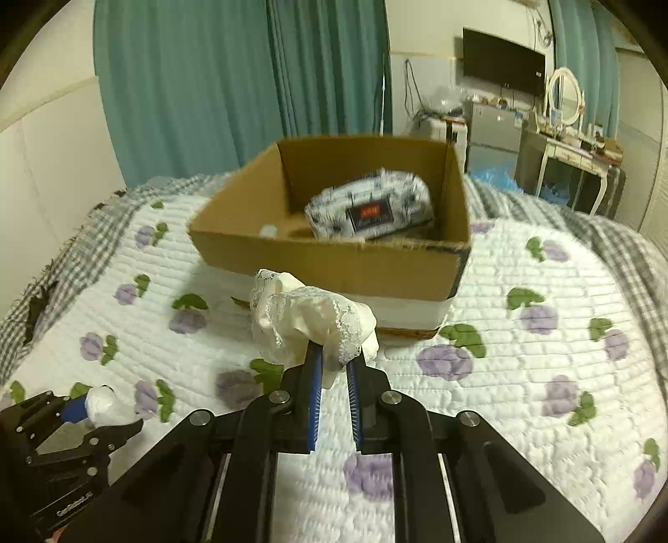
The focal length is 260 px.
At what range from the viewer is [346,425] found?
17.1 centimetres

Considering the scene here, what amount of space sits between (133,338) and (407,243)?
325mm

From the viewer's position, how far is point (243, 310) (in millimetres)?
271

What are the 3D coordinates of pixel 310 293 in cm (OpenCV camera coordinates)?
(-1.1, 0.6, 11.9)

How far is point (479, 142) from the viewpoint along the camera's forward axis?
1320 millimetres

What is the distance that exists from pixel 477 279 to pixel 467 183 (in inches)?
9.70

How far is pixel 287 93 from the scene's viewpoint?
1674mm

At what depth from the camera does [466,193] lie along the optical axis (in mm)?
165

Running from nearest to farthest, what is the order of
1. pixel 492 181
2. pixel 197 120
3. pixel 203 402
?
pixel 203 402
pixel 197 120
pixel 492 181

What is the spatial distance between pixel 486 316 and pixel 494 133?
5.610ft

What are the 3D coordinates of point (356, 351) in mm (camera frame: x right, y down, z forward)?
(10, 30, 106)

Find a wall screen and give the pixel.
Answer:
(503,67)

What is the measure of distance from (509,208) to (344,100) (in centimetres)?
189.9

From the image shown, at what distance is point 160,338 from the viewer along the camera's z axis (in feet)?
0.81

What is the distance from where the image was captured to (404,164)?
27.4cm

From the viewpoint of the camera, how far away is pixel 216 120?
3.682ft

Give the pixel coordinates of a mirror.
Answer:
(564, 96)

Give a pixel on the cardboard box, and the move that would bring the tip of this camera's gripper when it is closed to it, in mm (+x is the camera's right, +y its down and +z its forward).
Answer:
[334, 267], offset (-1, -45, 36)

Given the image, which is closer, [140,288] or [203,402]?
[203,402]

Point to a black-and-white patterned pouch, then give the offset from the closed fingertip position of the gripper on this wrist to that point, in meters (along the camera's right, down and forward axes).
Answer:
(370, 213), offset (0.032, -0.097, 0.097)
